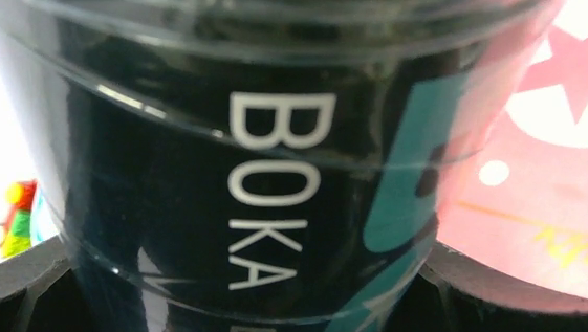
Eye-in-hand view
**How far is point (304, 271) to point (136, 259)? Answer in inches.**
0.9

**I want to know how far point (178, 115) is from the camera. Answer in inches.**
1.8

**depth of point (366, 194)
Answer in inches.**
2.2

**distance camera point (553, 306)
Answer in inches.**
2.4

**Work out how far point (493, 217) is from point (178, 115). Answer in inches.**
11.7

